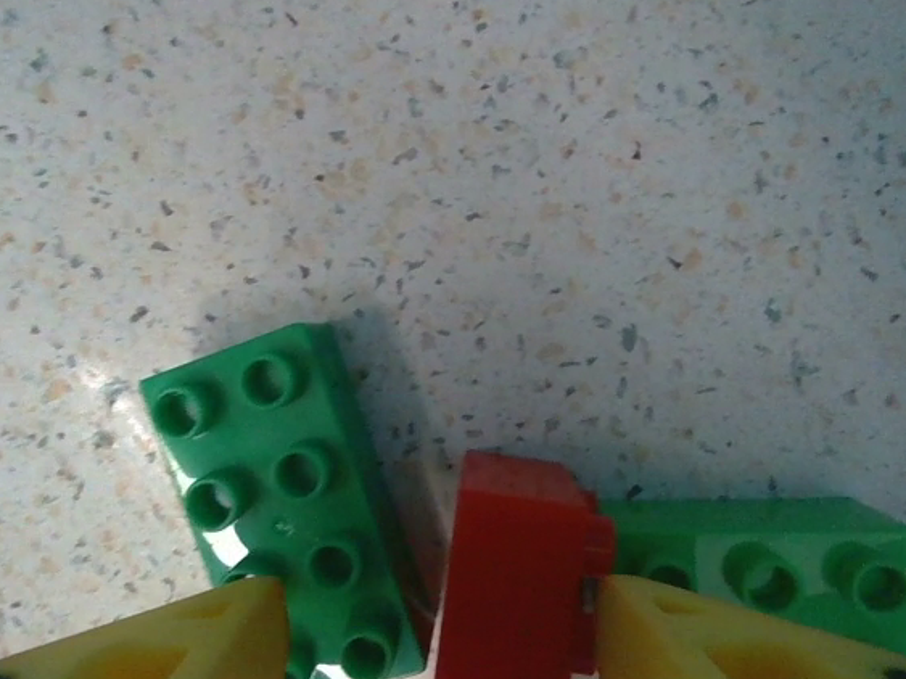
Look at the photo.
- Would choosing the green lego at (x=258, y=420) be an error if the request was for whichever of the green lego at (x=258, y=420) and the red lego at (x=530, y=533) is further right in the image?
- Yes.
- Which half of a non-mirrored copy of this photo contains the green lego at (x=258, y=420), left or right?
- Left.
